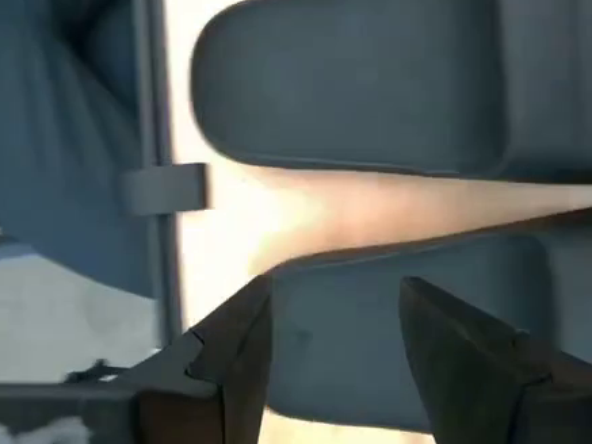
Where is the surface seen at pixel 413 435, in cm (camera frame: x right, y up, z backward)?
(5.6, -10.2, -21.0)

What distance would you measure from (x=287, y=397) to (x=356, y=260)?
0.244ft

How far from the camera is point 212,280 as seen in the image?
0.237 m

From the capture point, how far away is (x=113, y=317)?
1091mm

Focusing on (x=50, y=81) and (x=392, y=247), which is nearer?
(x=392, y=247)

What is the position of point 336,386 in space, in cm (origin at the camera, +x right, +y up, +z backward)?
(1.9, -7.5, -20.1)

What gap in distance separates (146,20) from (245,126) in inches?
3.77

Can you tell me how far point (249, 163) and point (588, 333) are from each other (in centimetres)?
14.2

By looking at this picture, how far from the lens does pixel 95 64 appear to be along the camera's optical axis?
0.563 m

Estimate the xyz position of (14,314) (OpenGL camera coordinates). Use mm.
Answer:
(-773, -254, -1192)

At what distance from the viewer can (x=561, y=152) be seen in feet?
0.441

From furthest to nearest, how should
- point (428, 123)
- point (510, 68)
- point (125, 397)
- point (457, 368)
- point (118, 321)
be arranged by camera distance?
point (118, 321), point (428, 123), point (510, 68), point (457, 368), point (125, 397)

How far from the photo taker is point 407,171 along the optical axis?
0.584ft

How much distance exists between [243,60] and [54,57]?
1.314 ft

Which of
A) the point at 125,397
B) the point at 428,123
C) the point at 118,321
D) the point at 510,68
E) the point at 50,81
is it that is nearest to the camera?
the point at 125,397

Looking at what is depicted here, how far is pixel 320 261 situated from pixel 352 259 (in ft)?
0.050

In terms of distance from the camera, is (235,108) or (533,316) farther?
(235,108)

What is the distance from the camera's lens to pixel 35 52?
0.482 m

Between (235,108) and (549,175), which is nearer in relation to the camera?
(549,175)

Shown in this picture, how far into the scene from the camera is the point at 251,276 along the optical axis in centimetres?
22.9

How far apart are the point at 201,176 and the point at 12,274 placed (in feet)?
3.965

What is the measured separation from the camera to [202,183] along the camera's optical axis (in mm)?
227

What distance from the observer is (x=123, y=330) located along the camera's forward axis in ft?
3.554
